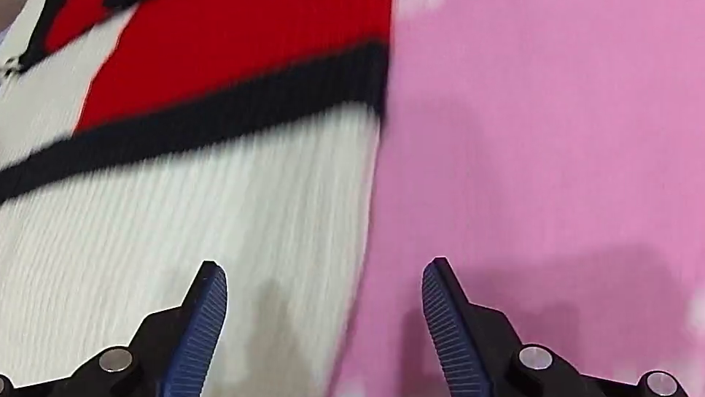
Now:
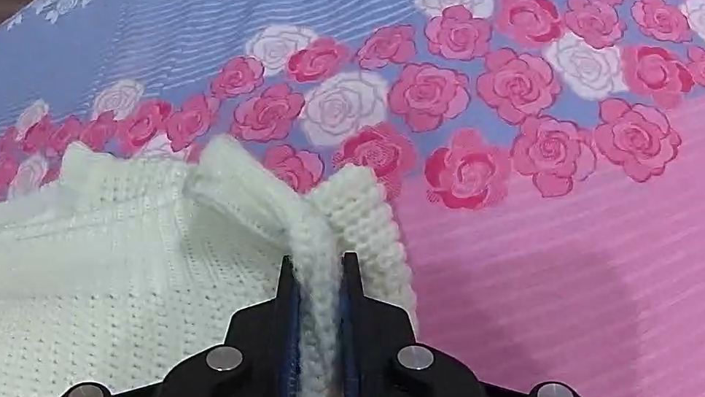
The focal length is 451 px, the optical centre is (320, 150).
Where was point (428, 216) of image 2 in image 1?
out of view
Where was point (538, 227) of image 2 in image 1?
out of view
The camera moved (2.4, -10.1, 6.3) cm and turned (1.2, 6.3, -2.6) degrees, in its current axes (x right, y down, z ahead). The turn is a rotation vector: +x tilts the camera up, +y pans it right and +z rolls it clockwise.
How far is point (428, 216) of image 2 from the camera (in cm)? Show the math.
Match in image 1: out of view, so can't triangulate
Depth ≈ 14.8 cm
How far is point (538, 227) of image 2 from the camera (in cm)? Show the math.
Match in image 1: out of view, so can't triangulate
Depth ≈ 13.2 cm
